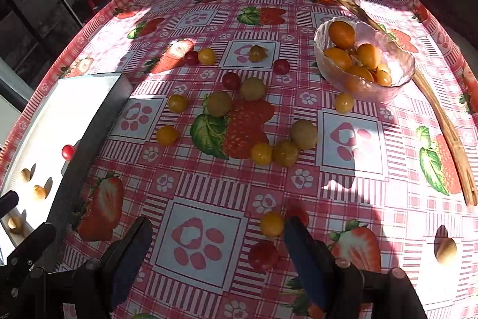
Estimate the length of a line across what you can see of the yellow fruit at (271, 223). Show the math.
Actual size ≈ 2.0 cm
Edges: (271, 210), (271, 237)
Apparent size = 237 - 210 = 27 px
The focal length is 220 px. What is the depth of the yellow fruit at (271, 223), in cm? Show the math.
Distance = focal length · actual size / apparent size = 220 · 2.0 / 27 = 16.3 cm
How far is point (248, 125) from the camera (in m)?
0.213
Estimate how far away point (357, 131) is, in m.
0.181
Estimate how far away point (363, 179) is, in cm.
16.1
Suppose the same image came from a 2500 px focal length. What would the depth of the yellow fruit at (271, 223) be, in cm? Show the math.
Distance = focal length · actual size / apparent size = 2500 · 2.0 / 27 = 185.2 cm
